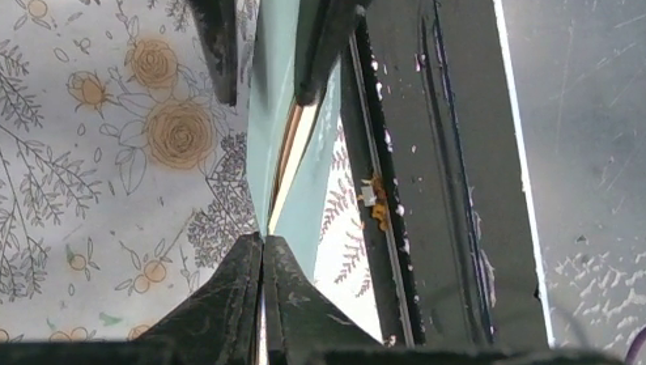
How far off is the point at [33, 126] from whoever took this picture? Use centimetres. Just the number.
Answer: 27.2
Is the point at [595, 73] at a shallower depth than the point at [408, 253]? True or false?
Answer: False
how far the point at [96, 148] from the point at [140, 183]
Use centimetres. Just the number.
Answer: 3.0
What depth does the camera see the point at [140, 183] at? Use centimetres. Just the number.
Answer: 30.2
